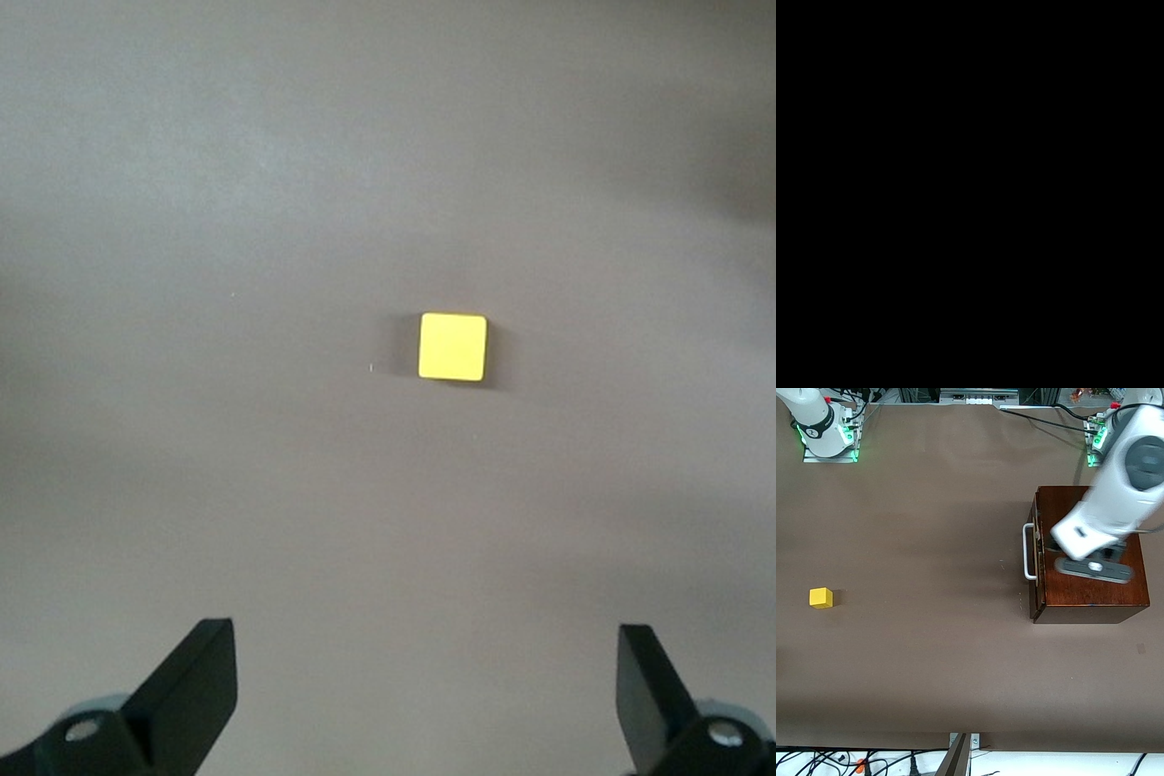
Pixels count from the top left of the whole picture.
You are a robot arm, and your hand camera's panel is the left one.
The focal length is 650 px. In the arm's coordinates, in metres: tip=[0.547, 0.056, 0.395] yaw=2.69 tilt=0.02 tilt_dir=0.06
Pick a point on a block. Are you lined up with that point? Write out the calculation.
Block: at (453, 349)
Where the gripper would land: (466, 414)
Error right in the image ≈ -0.008 m
Error up in the image ≈ 0.057 m
Image right, in the arm's axes = (cos(yaw), sin(yaw)) = (cos(2.69), sin(2.69)) = (-0.900, 0.436)
Image up, in the arm's axes = (-sin(yaw), cos(yaw)) = (-0.436, -0.900)
Move = error right · image right + error up · image up = -0.008 · (-0.900, 0.436) + 0.057 · (-0.436, -0.900) = (-0.018, -0.055) m
Goal = tip + move = (0.547, 0.056) + (-0.018, -0.055) = (0.529, 0.001) m
Length of the move = √((-0.018)² + (-0.055)²) = 0.058 m
Lined up (within 0.02 m)? 0.058 ≥ 0.02, so no
